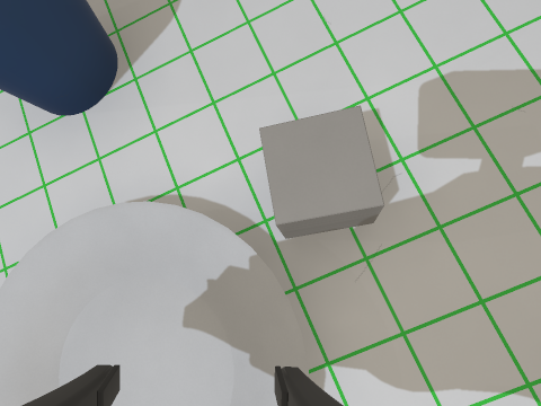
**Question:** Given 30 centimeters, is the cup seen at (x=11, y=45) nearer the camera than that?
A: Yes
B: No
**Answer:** A

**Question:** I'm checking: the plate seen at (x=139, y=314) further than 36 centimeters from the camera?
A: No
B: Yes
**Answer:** A

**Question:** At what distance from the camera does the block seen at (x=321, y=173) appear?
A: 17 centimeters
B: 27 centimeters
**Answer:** A

